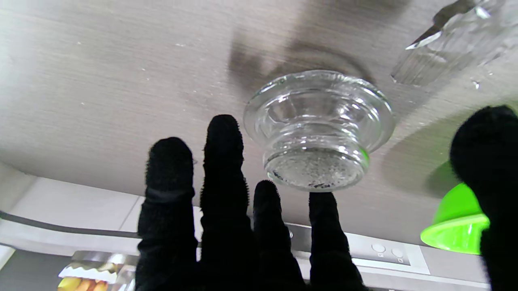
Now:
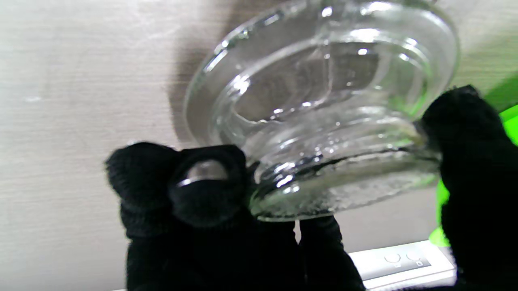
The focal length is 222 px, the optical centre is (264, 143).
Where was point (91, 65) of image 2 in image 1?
[230, 35]
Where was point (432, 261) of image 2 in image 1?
[412, 262]
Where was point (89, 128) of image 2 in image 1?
[202, 75]
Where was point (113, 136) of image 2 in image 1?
[215, 85]
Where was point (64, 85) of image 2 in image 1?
[204, 43]
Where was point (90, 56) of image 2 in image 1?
[233, 29]
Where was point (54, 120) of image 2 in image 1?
[183, 63]
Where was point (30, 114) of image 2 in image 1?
[170, 55]
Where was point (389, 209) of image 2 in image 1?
[392, 207]
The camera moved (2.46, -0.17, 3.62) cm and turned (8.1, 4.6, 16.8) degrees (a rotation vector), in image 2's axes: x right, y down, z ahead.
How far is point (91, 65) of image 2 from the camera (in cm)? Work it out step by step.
Same point in image 1: (230, 35)
Lens distortion: small
Corrected for the turn = (230, 35) rotated by (-8.1, -4.6, -16.8) degrees = (189, 86)
Shift in x = 189 - 91 = 98 px
Pixels from centre = 189 - 264 = -75 px
Depth = (focal length * move right - pixels from centre * move ahead) / shift = (222 * 2.46 - (-75) * 3.62) / 98 = (546.12 - (-271.5)) / 98 = 817.62 / 98 = 8.3 cm
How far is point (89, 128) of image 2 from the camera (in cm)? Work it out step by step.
Same point in image 1: (202, 75)
Lens distortion: small
Corrected for the turn = (202, 75) rotated by (-8.1, -4.6, -16.8) degrees = (172, 129)
Shift in x = 172 - 89 = 83 px
Pixels from centre = 172 - 264 = -92 px
Depth = (focal length * move right - pixels from centre * move ahead) / shift = (222 * 2.46 - (-92) * 3.62) / 83 = (546.12 - (-333.04)) / 83 = 879.16 / 83 = 10.6 cm
